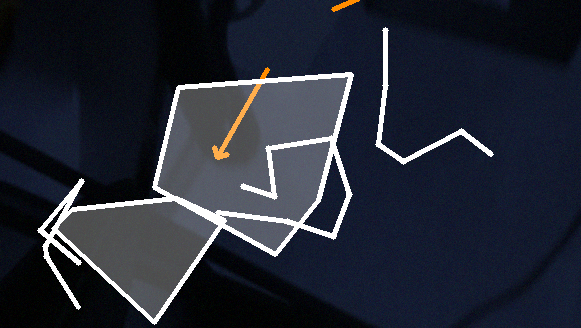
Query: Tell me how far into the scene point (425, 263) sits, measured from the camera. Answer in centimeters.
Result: Around 78.7 centimetres
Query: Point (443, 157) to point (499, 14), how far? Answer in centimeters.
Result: Around 15.3 centimetres
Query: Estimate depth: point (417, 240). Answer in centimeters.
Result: Around 76.7 centimetres
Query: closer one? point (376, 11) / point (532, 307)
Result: Point (376, 11)
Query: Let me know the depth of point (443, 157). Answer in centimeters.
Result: Around 71.4 centimetres
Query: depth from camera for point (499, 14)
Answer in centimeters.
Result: Around 63.8 centimetres
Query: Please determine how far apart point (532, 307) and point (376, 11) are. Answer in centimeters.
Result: Around 40.3 centimetres
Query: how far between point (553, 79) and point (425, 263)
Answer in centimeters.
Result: Around 24.8 centimetres
